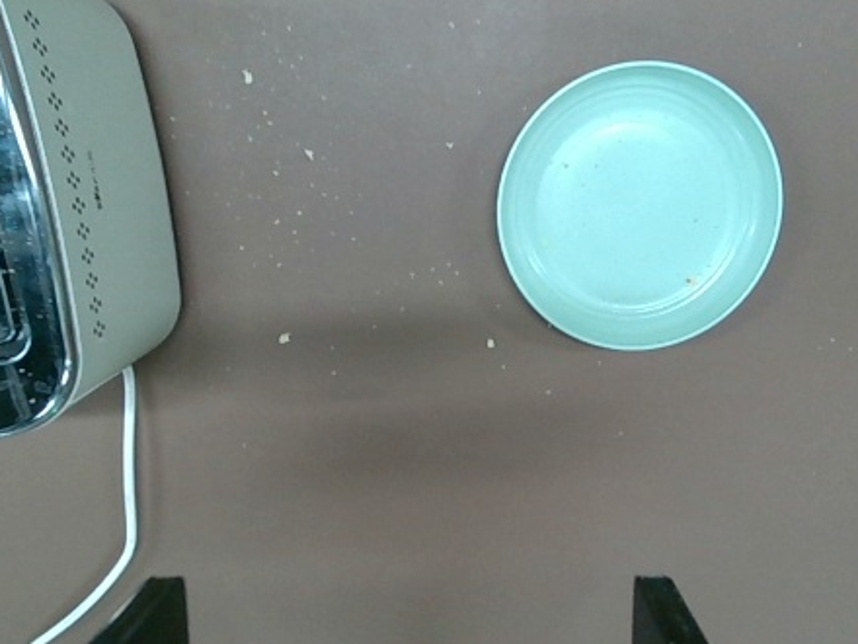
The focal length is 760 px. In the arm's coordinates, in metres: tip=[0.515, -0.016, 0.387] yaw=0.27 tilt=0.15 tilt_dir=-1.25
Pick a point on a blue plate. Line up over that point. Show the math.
Blue plate: pixel (642, 186)
Where the gripper would land: (440, 264)
Gap right in the image: about 0.143 m
Gap up in the image: about 0.053 m
Image right, in the arm's axes = (cos(yaw), sin(yaw)) = (cos(0.27), sin(0.27)) = (0.964, 0.267)
Image up, in the arm's axes = (-sin(yaw), cos(yaw)) = (-0.267, 0.964)
Move = gap right * image right + gap up * image up = 0.143 * (0.964, 0.267) + 0.053 * (-0.267, 0.964) = (0.124, 0.089) m
New position = tip + move = (0.515, -0.016) + (0.124, 0.089) = (0.639, 0.073) m
Length of the move = sqrt(0.124^2 + 0.089^2) = 0.153 m
Lined up before moving (within 0.02 m)? 0.153 >= 0.02, so no
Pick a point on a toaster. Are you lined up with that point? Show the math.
Toaster: pixel (6, 254)
Where the gripper would land: (440, 264)
Gap right in the image: about -0.201 m
Gap up in the image: about 0.044 m
Image right, in the arm's axes = (cos(yaw), sin(yaw)) = (cos(0.27), sin(0.27)) = (0.964, 0.267)
Image up, in the arm's axes = (-sin(yaw), cos(yaw)) = (-0.267, 0.964)
Move = gap right * image right + gap up * image up = -0.201 * (0.964, 0.267) + 0.044 * (-0.267, 0.964) = (-0.206, -0.011) m
New position = tip + move = (0.515, -0.016) + (-0.206, -0.011) = (0.309, -0.027) m
Length of the move = sqrt((-0.206)^2 + (-0.011)^2) = 0.206 m
Lined up (within 0.02 m)? 0.206 >= 0.02, so no
